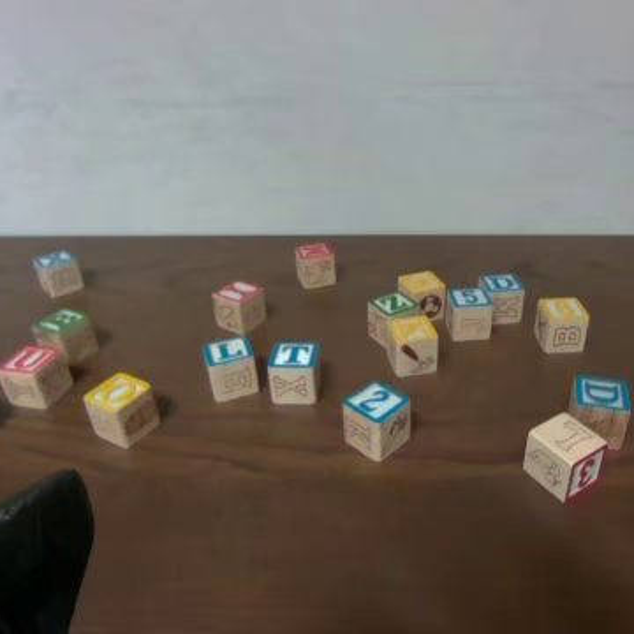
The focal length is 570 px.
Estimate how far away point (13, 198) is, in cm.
61.7
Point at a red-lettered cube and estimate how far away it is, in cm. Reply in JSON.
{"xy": [34, 372], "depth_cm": 37.0}
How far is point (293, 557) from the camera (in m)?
0.282
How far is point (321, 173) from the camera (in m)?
0.586
